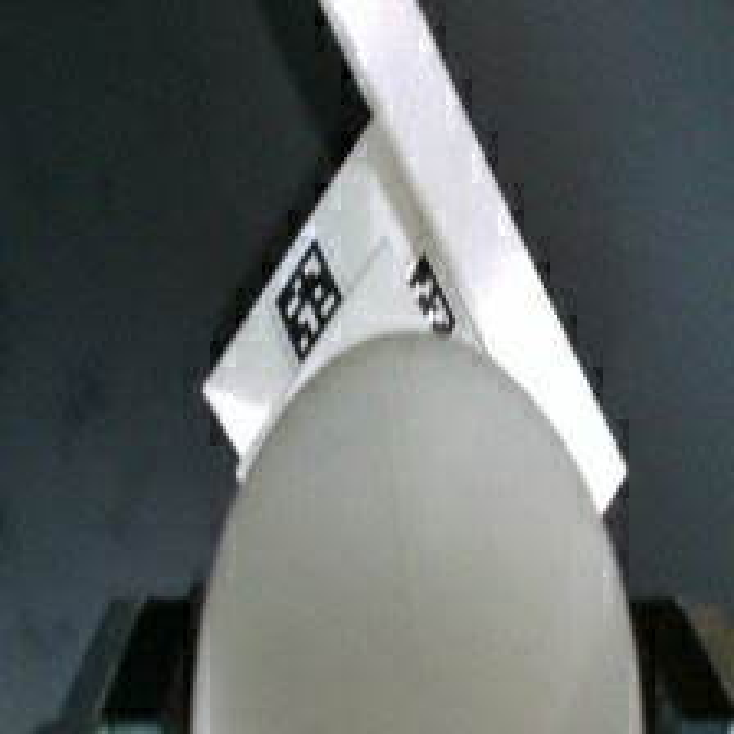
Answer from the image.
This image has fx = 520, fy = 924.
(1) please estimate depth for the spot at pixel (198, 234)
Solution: 19.8 cm
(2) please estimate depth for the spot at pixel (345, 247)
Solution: 18.8 cm
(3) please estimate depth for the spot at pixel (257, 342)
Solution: 19.3 cm
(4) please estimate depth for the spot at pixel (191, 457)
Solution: 20.7 cm
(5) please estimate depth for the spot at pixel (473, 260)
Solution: 17.7 cm
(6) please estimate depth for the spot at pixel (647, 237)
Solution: 21.3 cm
